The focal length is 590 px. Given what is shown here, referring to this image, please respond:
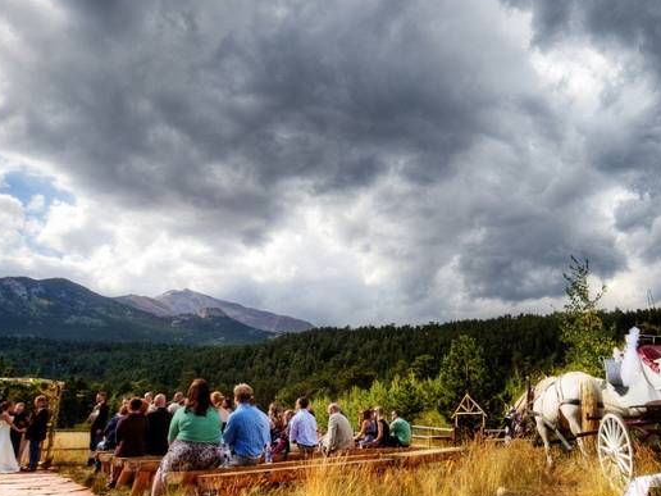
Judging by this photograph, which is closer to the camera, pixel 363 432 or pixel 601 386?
pixel 601 386

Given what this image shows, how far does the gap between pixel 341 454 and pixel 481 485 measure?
2.13 metres

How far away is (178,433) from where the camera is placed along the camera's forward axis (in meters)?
7.25

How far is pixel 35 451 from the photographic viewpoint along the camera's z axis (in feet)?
50.5

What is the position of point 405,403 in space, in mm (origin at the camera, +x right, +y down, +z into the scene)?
(4890, 9706, 36731)

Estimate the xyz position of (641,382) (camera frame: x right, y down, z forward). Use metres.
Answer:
(3.63, 1.58, 6.43)

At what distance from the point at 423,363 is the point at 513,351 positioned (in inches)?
738

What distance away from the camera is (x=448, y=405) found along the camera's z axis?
102 ft

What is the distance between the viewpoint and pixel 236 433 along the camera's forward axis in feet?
26.3

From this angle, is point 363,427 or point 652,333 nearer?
point 652,333

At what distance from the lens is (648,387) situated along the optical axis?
6.29 m

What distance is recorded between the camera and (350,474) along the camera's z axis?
6202 millimetres

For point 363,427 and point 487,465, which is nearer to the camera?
point 487,465

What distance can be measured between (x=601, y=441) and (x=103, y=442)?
1014 centimetres

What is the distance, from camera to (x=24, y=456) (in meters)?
16.1

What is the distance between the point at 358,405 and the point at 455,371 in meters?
11.2

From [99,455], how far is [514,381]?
1846 cm

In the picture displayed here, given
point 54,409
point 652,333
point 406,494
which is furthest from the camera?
point 54,409

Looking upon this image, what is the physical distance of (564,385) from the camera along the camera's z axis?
9278 millimetres

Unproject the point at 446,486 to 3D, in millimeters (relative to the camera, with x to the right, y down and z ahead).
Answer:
(1336, 2681, 6552)

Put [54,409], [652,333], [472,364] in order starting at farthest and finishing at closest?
[472,364] > [54,409] > [652,333]

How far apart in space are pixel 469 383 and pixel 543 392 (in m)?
21.2

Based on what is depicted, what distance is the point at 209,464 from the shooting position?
712 cm
